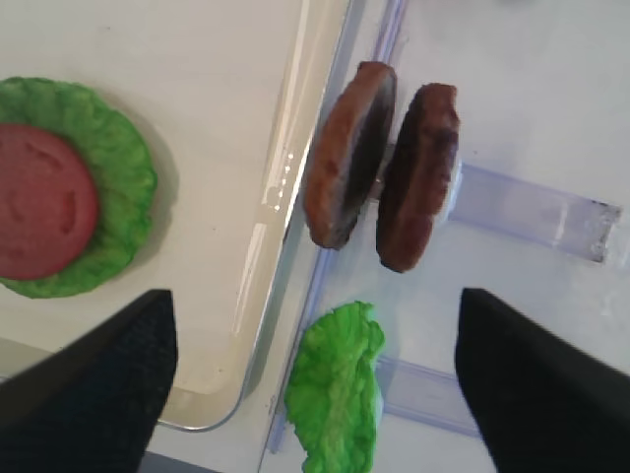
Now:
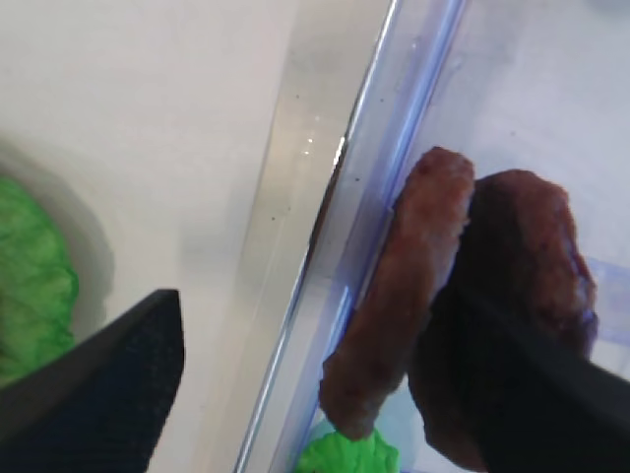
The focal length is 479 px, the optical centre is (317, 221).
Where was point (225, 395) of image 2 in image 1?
[252, 283]
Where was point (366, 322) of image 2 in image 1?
[323, 140]
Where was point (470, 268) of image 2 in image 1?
[403, 144]
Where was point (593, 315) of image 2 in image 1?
[453, 132]
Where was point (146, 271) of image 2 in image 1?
[199, 186]
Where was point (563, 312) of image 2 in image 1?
[435, 128]
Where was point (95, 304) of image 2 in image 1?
[165, 210]
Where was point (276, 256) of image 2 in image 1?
[287, 175]
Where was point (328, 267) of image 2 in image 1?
hidden
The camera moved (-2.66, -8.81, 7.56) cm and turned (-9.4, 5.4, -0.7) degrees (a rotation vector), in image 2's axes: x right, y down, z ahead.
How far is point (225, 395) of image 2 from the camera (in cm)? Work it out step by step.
Match in image 1: (252, 283)
Lens distortion: small
Without the rotation = (252, 283) rotated by (9.4, -5.4, 0.7) degrees = (206, 203)
Disparity in y = 203 - 395 = -192 px
Pixels from centre = 203 - 221 = -18 px
Depth = (focal length * move down - pixels from centre * move ahead) / disparity = (479 * (-8.81) - (-18) * 7.56) / (-192) = (-4219.99 - (-136.08)) / (-192) = -4083.91 / (-192) = 21.3 cm
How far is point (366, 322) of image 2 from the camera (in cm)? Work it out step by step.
Match in image 1: (323, 140)
Lens distortion: small
Without the rotation = (323, 140) rotated by (9.4, -5.4, 0.7) degrees = (278, 55)
Disparity in y = 55 - 322 = -267 px
Pixels from centre = 55 - 221 = -166 px
Depth = (focal length * move down - pixels from centre * move ahead) / disparity = (479 * (-8.81) - (-166) * 7.56) / (-267) = (-4219.99 - (-1254.96)) / (-267) = -2965.03 / (-267) = 11.1 cm
